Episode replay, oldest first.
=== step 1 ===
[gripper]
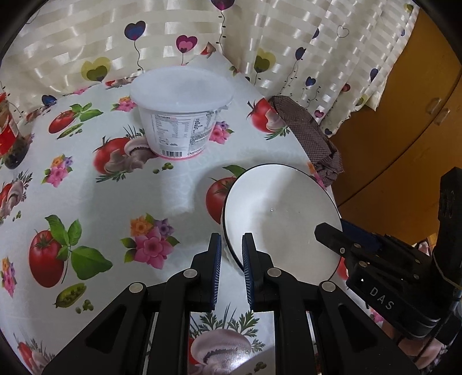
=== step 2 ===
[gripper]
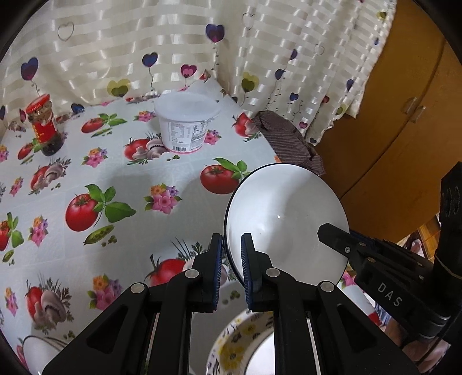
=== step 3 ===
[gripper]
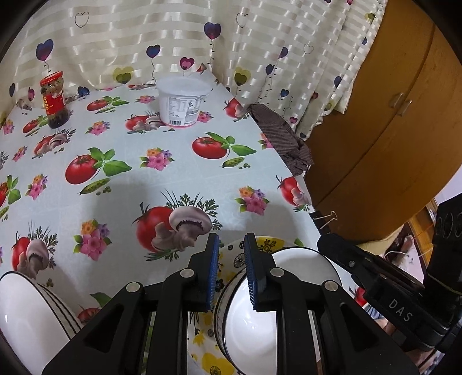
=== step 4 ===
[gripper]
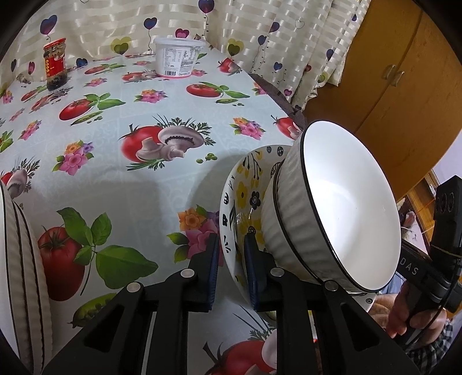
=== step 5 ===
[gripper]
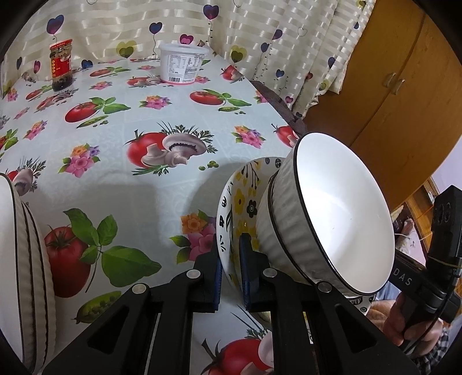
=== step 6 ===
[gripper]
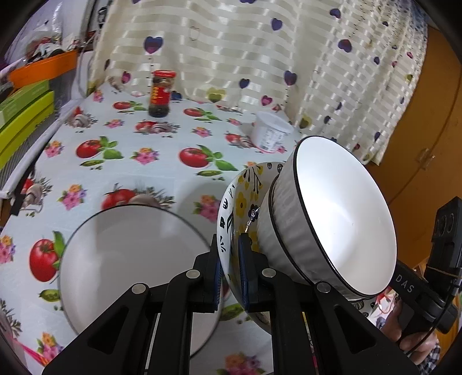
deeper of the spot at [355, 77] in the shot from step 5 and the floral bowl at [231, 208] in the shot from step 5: the spot at [355, 77] in the shot from step 5
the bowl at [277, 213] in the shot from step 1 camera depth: 7.0 inches
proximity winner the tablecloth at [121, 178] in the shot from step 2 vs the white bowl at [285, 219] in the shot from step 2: the white bowl
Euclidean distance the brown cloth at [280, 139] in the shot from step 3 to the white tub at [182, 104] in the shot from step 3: 18.1 inches
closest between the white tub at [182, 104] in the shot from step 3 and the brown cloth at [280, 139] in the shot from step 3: the white tub
